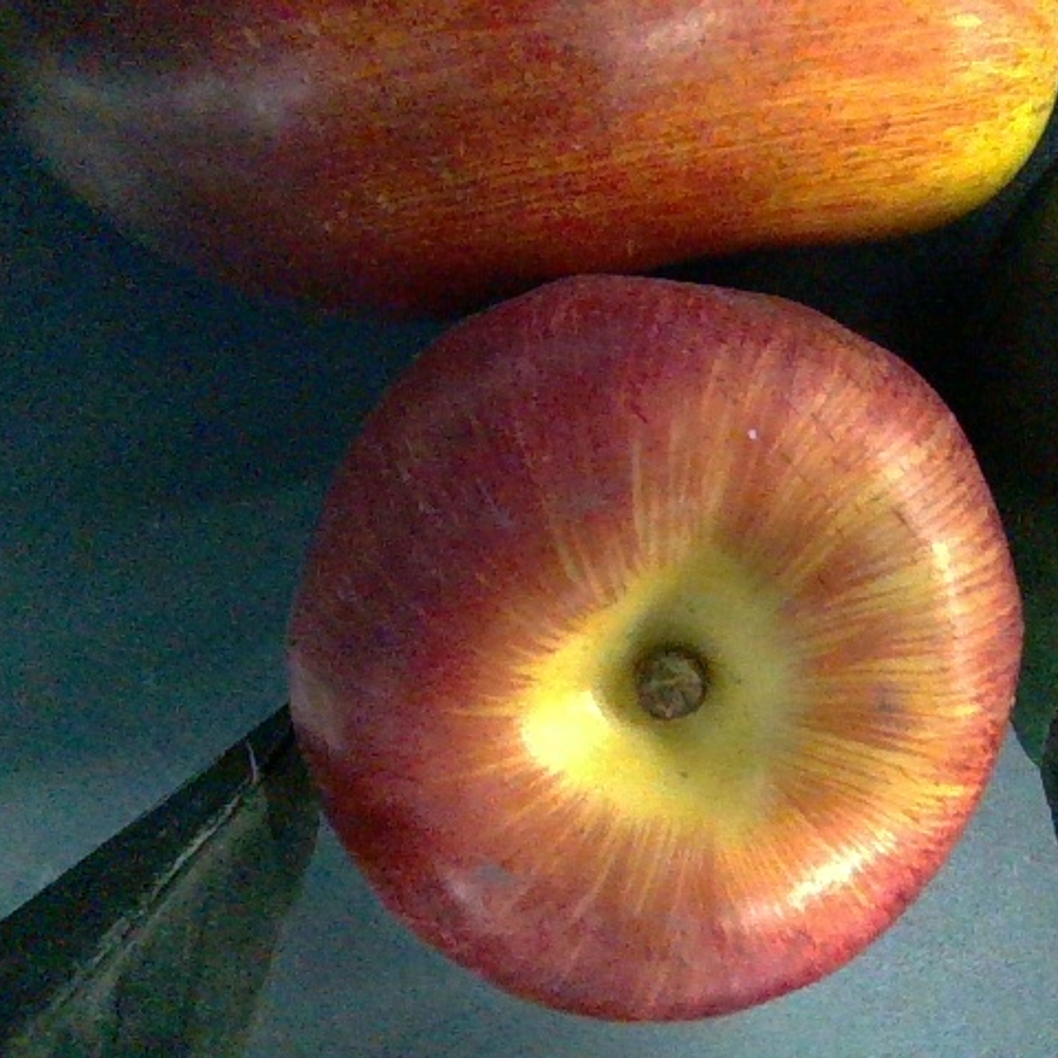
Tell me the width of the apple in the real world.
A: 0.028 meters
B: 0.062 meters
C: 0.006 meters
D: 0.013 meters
B

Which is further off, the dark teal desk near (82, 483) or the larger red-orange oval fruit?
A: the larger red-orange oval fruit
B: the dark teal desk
B

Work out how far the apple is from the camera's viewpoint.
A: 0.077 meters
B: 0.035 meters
A

